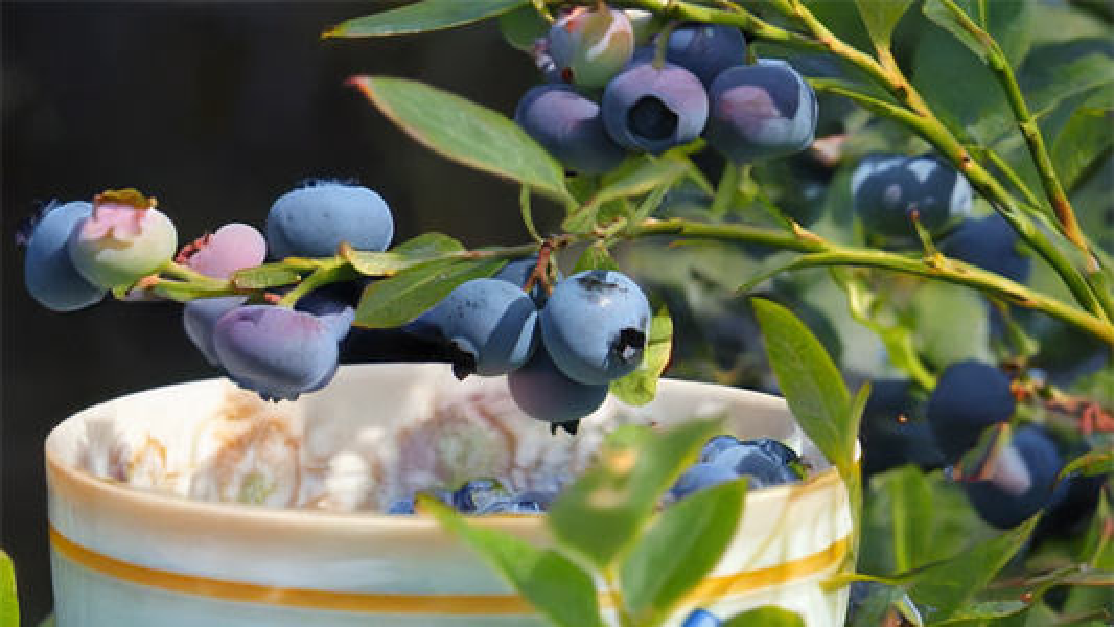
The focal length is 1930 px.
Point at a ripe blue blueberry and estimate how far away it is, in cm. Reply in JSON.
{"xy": [329, 220], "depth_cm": 23.7}
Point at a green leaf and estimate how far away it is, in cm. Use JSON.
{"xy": [467, 132], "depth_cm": 20.5}
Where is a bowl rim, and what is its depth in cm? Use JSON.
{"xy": [364, 521], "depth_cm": 20.2}
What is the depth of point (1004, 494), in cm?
31.7
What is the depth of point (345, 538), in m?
0.20
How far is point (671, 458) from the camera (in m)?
0.17
